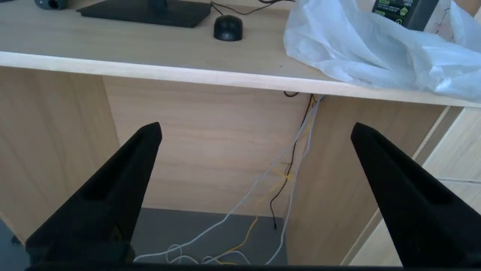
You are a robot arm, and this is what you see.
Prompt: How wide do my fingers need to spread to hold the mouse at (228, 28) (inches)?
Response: About 1.9 inches.

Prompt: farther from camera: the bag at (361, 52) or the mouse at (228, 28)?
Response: It's the mouse.

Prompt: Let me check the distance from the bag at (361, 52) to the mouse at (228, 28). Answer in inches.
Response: Somewhere around 8.5 inches.

